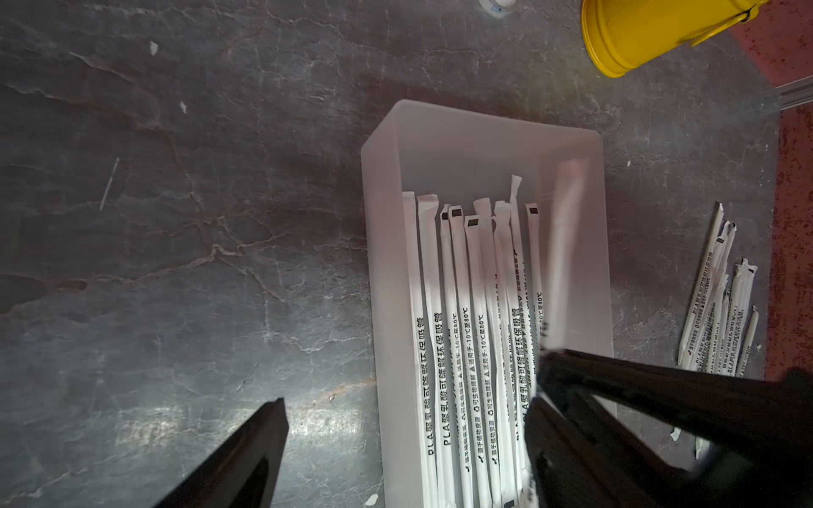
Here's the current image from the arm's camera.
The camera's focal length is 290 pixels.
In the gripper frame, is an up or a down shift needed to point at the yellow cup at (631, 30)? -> Up
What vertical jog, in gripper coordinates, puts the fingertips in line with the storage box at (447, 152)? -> 54 mm up
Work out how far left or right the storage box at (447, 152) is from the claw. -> 33 mm to the right
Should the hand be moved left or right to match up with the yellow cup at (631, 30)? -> Right
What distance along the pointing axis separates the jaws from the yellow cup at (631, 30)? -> 268 mm
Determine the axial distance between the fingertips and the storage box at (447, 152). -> 161 mm
